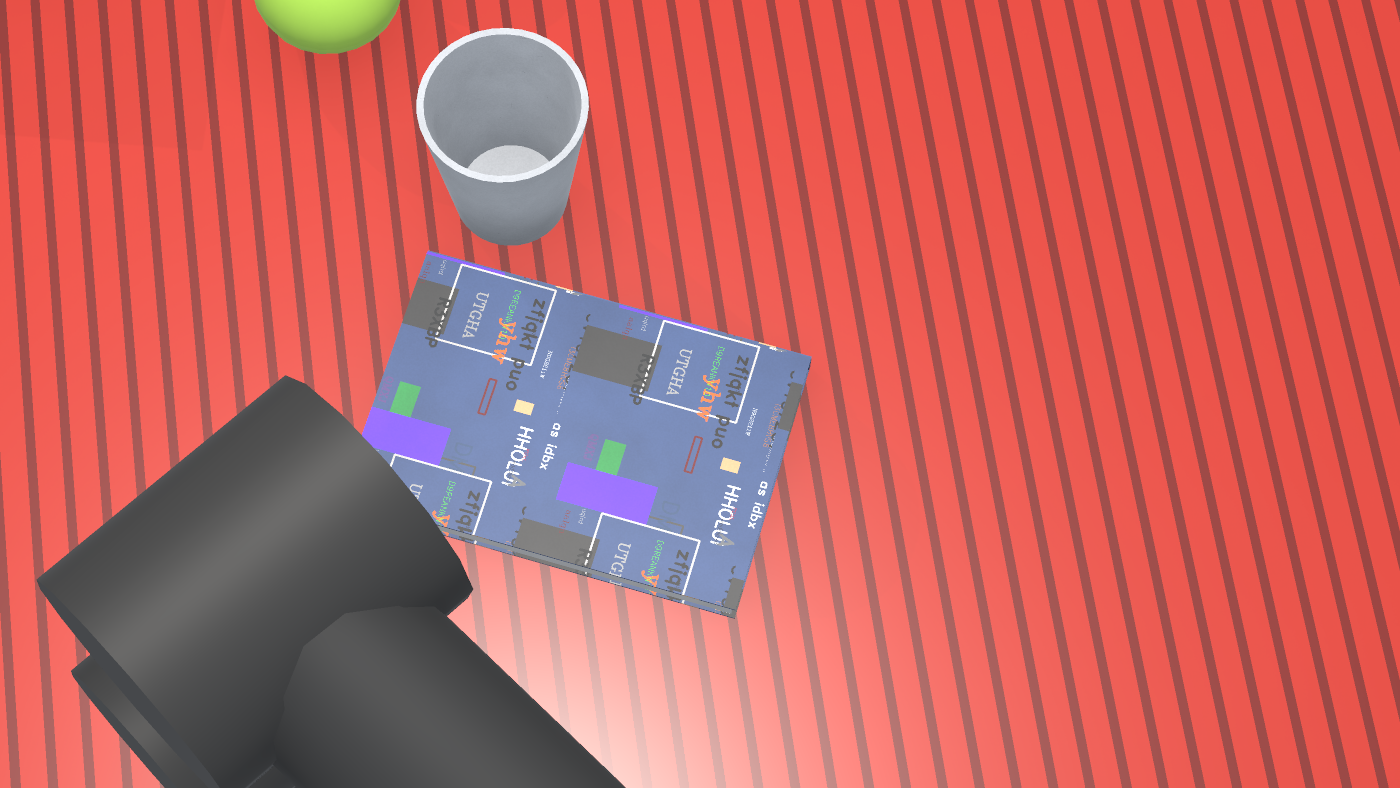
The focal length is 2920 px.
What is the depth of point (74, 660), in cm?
122.3
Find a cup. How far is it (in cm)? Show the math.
Position in the image: (505, 130)
Endpoints: (470, 34), (556, 223)
Apparent span = √((556 - 470)² + (223 - 34)²) = 208 px
Physical span ≈ 9.4 cm
Depth = focal length × physical span / apparent span = 2920 × 9.4 / 208 = 132.0 cm
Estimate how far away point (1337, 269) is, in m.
1.299
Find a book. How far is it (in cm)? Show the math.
Position in the image: (586, 431)
Endpoints: (383, 376), (773, 487)
Apparent span = √((773 - 383)² + (487 - 376)²) = 405 px
Physical span ≈ 17.5 cm
Depth = focal length × physical span / apparent span = 2920 × 17.5 / 405 = 126.2 cm
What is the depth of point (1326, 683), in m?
1.230
